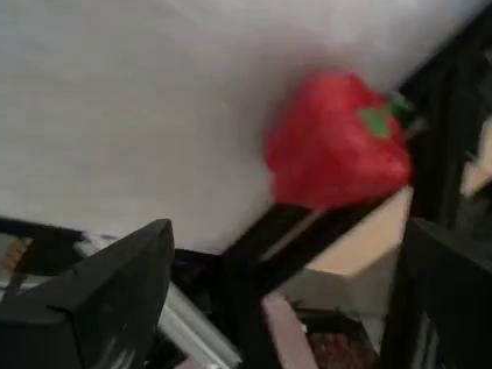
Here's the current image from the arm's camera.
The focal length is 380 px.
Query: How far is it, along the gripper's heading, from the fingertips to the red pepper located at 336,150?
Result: 82 millimetres or so.
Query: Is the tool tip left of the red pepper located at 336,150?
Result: Yes.
